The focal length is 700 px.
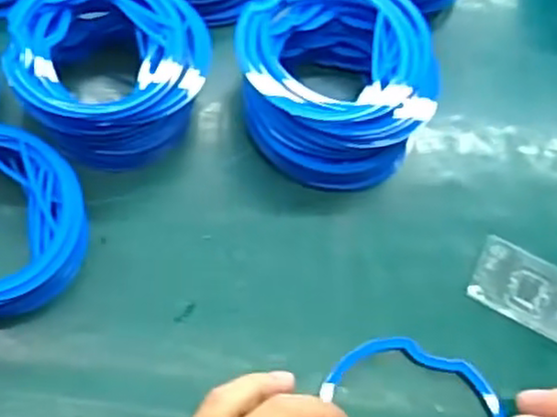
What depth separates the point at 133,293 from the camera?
37.3 centimetres

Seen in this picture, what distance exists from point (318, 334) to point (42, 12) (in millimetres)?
234

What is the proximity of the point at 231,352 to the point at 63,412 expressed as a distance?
0.298 feet

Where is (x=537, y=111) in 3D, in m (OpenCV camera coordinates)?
(0.154, -0.060, 0.464)

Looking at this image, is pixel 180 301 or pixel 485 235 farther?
pixel 485 235

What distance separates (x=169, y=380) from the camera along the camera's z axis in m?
0.357

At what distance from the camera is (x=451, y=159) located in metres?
0.440

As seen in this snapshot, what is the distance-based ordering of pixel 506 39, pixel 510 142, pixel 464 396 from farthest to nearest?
1. pixel 506 39
2. pixel 510 142
3. pixel 464 396

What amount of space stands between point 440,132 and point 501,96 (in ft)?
0.169

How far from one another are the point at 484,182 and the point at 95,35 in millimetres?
247

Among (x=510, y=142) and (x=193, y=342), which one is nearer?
(x=193, y=342)

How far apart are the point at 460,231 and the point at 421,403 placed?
100 millimetres

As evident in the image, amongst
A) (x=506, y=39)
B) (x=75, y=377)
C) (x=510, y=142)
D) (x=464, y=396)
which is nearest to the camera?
(x=75, y=377)

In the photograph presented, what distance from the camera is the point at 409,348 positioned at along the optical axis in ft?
1.258

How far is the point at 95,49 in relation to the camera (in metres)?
0.423

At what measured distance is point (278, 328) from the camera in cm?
38.4

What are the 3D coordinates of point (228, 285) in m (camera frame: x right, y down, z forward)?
(-0.028, 0.041, 0.384)

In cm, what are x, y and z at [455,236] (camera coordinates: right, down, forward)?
(9.7, 1.5, 42.2)

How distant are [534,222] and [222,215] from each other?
0.175 m

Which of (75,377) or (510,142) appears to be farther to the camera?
(510,142)

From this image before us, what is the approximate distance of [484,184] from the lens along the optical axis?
1.433ft

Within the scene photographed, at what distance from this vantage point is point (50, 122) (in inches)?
14.57

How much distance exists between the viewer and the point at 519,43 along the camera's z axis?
0.498 metres
